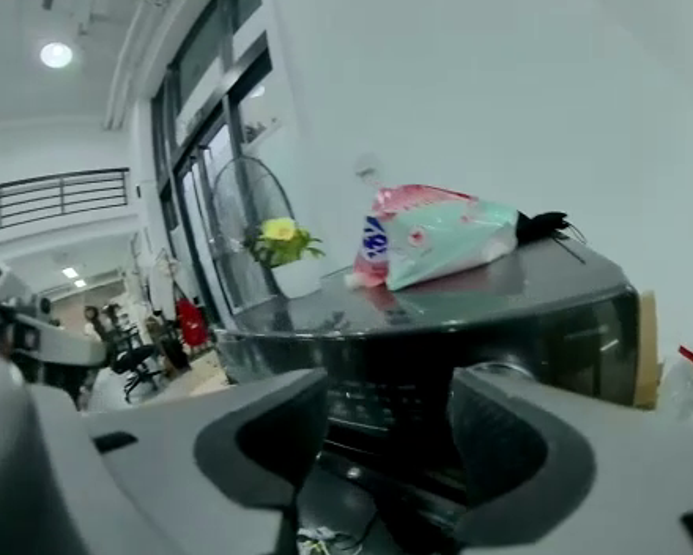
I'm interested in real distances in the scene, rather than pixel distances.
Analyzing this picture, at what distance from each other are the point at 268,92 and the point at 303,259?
1858 millimetres

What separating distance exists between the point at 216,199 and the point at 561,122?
110.29 inches

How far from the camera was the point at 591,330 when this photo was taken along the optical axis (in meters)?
0.097

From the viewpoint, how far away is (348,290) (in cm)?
37.4

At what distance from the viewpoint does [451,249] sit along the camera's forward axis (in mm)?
232

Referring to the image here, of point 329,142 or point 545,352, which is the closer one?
point 545,352

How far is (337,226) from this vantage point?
113.7 centimetres

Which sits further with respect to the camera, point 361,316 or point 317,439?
point 361,316

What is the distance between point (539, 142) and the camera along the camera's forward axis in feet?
1.805

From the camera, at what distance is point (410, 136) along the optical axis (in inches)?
31.76

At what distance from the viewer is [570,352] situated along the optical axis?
0.346 ft

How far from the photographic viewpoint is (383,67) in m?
0.764

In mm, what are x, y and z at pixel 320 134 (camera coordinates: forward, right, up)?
(1042, -144, 684)

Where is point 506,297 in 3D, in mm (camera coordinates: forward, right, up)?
(149, 115, -16)

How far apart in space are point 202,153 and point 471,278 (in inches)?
122.92

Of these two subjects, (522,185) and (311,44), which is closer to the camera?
(522,185)

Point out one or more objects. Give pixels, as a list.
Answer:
- dial [496,368]

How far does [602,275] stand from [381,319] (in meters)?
0.175
